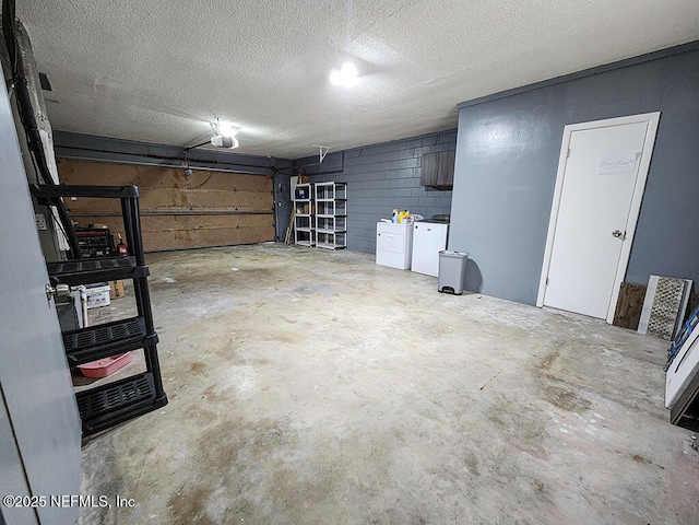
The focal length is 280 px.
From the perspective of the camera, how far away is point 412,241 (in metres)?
5.55

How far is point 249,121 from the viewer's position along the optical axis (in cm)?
490

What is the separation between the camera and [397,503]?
121cm

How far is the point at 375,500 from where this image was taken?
1225 mm

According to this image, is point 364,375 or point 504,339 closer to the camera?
point 364,375

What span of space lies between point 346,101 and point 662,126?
3299 mm

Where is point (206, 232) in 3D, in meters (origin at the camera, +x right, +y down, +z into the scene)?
(-3.96, -0.84, 7.89)

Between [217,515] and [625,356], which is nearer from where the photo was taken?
[217,515]

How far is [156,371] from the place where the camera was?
67.2 inches

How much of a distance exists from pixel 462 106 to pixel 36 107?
443cm

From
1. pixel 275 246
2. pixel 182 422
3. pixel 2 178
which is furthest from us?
pixel 275 246

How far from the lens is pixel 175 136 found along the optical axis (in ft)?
19.8

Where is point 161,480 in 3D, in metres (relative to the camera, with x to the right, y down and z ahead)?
(-0.86, 0.99, 1.29)

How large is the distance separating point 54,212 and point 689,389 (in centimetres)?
445

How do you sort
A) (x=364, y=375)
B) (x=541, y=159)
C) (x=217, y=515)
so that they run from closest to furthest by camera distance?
1. (x=217, y=515)
2. (x=364, y=375)
3. (x=541, y=159)

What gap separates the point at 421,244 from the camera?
5133 millimetres

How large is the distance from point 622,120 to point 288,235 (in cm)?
776

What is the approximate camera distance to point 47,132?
2459mm

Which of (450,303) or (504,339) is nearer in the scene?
(504,339)

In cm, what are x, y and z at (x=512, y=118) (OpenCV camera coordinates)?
(202, -178, 352)

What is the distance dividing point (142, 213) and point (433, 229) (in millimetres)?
6768

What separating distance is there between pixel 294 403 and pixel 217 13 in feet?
9.24

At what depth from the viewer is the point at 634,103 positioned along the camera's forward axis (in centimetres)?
274
